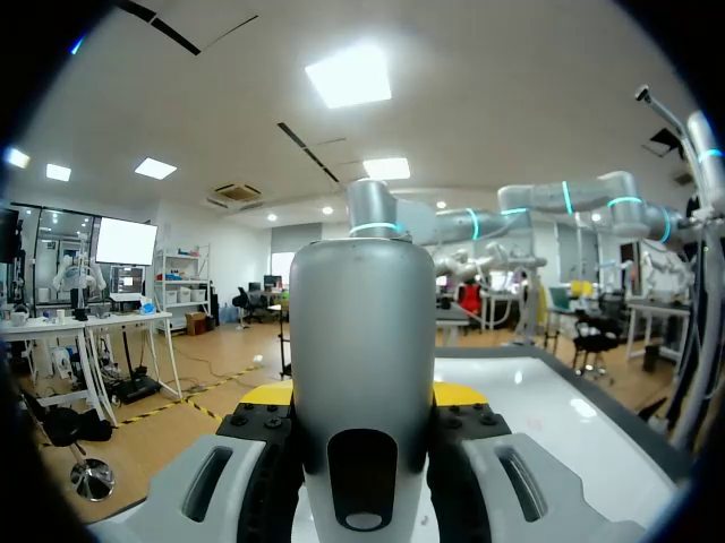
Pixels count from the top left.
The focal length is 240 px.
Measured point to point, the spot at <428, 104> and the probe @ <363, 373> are 245 centimetres apart.
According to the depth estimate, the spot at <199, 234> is 409 centimetres from the camera.
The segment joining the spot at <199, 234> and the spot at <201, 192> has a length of 110 centimetres.
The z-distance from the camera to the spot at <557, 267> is 419 centimetres.
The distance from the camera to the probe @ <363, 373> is 7 centimetres.
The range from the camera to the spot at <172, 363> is 133 centimetres.
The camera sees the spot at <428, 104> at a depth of 176 centimetres.
